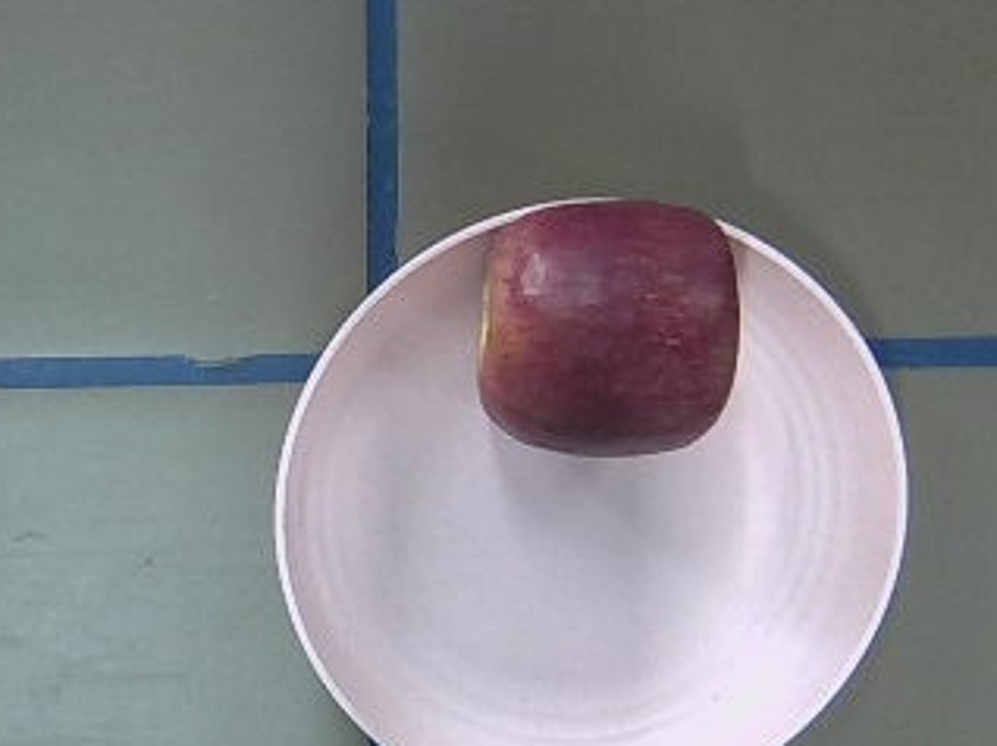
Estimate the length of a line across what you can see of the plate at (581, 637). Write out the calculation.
Actual size ~ 19.9 cm
Edges: (276, 486), (900, 544)
Size in the image = sqrt((900 - 276)**2 + (544 - 486)**2) = 627 px
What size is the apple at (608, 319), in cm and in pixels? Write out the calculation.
Actual size ~ 7.1 cm
Edges: (608, 202), (608, 456)
Size in the image = 456 - 202 = 254 px
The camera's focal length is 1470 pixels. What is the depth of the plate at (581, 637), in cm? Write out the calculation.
Depth = focal length * actual size / size in the image = 1470 * 19.9 / 627 = 46.7 cm
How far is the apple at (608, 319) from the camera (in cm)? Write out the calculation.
Depth = focal length * actual size / size in the image = 1470 * 7.1 / 254 = 41.1 cm
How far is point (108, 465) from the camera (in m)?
0.486
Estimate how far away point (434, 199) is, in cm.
46.8
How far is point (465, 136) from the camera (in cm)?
46.5
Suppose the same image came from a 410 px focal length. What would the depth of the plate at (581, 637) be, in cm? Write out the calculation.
Depth = focal length * actual size / size in the image = 410 * 19.9 / 627 = 13.0 cm
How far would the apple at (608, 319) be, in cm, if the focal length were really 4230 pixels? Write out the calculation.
Depth = focal length * actual size / size in the image = 4230 * 7.1 / 254 = 118.2 cm
